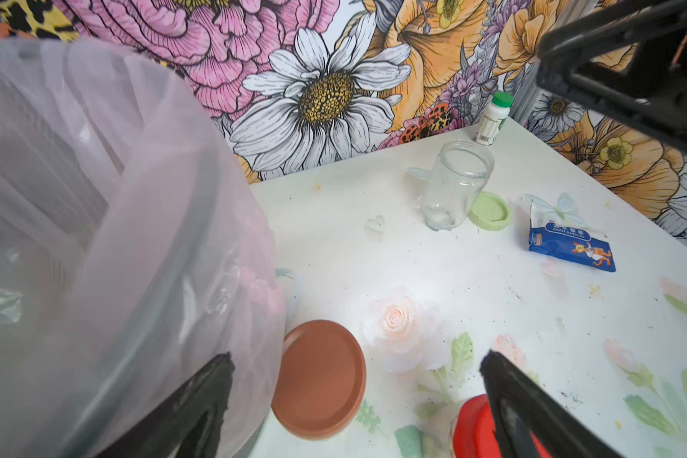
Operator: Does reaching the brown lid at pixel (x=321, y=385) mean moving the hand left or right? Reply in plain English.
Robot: Left for the brown lid at pixel (x=321, y=385).
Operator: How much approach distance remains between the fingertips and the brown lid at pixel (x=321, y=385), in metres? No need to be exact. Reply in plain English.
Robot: The brown lid at pixel (x=321, y=385): 0.07 m.
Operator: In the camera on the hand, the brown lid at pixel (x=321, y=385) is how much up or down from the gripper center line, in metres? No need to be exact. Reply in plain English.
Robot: 0.11 m down.
